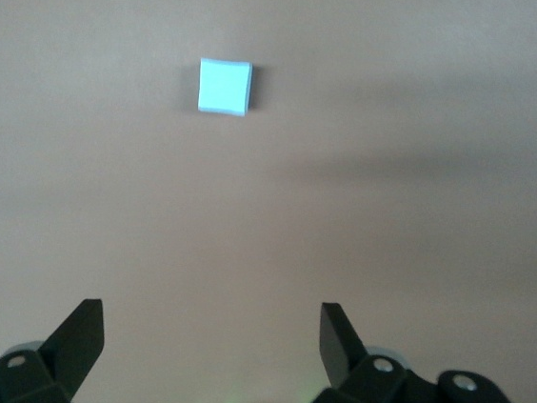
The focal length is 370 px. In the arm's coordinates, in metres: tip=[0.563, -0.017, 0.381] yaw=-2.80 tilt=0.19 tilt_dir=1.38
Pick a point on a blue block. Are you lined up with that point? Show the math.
Blue block: pixel (225, 87)
Where the gripper would land: (254, 160)
Error right in the picture ≈ -0.033 m
Error up in the picture ≈ 0.103 m
Picture right, in the arm's axes = (cos(yaw), sin(yaw)) = (cos(-2.80), sin(-2.80)) = (-0.942, -0.335)
Picture up, in the arm's axes = (-sin(yaw), cos(yaw)) = (0.335, -0.942)
Move = error right × picture right + error up × picture up = -0.033 × (-0.942, -0.335) + 0.103 × (0.335, -0.942) = (0.066, -0.086) m
Target = tip + move = (0.563, -0.017) + (0.066, -0.086) = (0.629, -0.103) m
Distance to move = √(0.066² + (-0.086)²) = 0.108 m
Lined up (within 0.02 m)? 0.108 ≥ 0.02, so no
